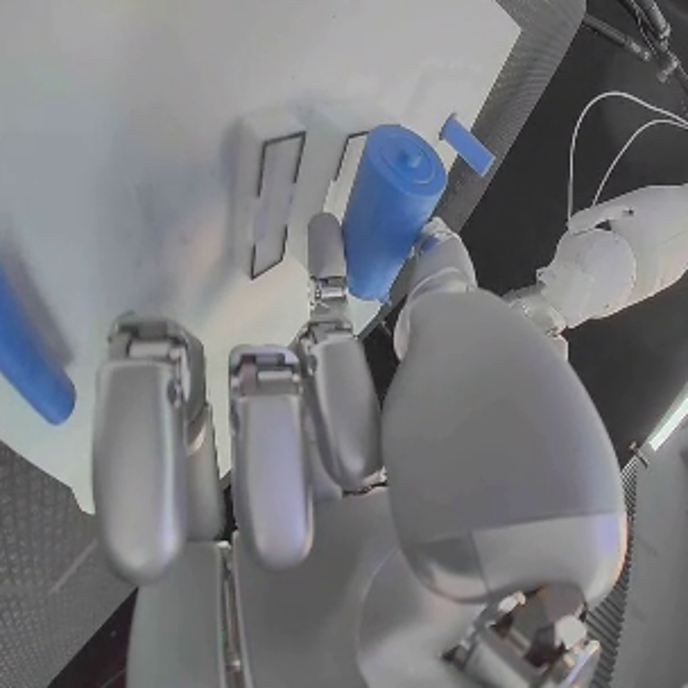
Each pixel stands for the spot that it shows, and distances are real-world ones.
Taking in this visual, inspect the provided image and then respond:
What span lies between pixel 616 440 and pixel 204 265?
4.405ft

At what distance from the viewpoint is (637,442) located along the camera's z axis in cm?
80.3

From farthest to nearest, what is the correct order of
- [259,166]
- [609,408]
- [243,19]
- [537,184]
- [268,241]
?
1. [609,408]
2. [537,184]
3. [268,241]
4. [259,166]
5. [243,19]

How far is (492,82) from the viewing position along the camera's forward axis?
0.735 ft

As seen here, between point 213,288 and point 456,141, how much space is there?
17.8cm

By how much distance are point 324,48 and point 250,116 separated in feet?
0.109

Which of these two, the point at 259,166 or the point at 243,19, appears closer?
the point at 243,19

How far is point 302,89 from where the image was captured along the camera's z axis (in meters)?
0.094

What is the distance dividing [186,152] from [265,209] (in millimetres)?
34

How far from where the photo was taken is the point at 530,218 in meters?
0.653

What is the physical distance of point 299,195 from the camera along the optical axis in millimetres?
116

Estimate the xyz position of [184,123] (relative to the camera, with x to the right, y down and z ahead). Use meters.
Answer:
(-0.047, -0.049, 0.072)

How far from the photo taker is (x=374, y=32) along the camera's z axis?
97 mm

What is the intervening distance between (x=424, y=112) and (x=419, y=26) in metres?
0.062

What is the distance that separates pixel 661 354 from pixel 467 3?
1.213 metres

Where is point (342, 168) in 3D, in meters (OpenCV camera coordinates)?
(-0.002, -0.057, 0.115)

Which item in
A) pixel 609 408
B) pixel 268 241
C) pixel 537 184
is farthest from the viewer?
pixel 609 408

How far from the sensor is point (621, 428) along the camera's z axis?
82.4 cm

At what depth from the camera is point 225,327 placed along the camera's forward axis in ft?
0.523

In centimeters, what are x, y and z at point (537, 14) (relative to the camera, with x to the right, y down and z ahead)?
(18.4, -26.4, 18.9)

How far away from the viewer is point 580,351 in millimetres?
860

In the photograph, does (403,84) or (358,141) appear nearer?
(358,141)

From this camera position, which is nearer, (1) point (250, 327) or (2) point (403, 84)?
(2) point (403, 84)
